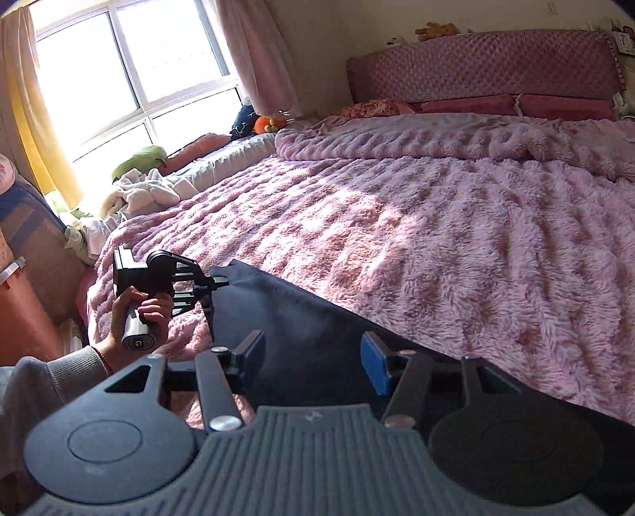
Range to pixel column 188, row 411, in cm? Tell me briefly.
Estimated at 29 centimeters.
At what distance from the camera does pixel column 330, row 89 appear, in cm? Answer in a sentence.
The camera is 186 centimeters from pixel column 330, row 89.
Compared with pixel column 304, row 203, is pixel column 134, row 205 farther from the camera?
yep
